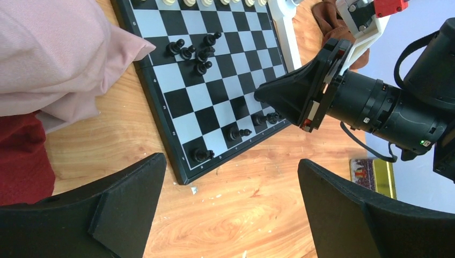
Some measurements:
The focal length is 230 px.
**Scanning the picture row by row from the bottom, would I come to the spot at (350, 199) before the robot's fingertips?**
yes

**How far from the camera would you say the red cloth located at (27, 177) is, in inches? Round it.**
about 7 inches

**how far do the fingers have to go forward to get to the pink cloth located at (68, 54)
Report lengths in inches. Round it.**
about 1 inch

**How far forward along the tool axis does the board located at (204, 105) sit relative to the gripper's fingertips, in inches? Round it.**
about 5 inches

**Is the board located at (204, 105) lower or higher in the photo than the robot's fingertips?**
higher

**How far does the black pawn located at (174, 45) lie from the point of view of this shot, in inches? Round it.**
about 11 inches

